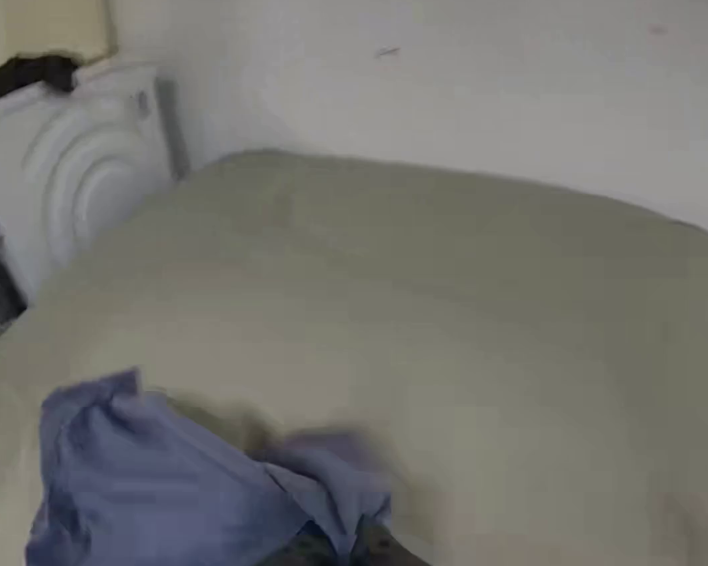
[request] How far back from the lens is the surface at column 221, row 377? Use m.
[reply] From where the picture was taken, the surface at column 221, row 377 is about 0.339 meters away.
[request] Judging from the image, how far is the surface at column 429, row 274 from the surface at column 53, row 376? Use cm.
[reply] The actual distance between the surface at column 429, row 274 and the surface at column 53, row 376 is close to 47.7 centimeters.
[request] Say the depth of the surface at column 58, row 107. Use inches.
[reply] The estimated depth of the surface at column 58, row 107 from the camera is 22.7 inches.
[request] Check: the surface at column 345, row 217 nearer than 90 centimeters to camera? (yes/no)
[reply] Yes
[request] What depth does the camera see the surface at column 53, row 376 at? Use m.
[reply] Measured from the camera, the surface at column 53, row 376 is 0.344 meters away.
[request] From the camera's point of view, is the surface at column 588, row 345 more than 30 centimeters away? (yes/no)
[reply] Yes
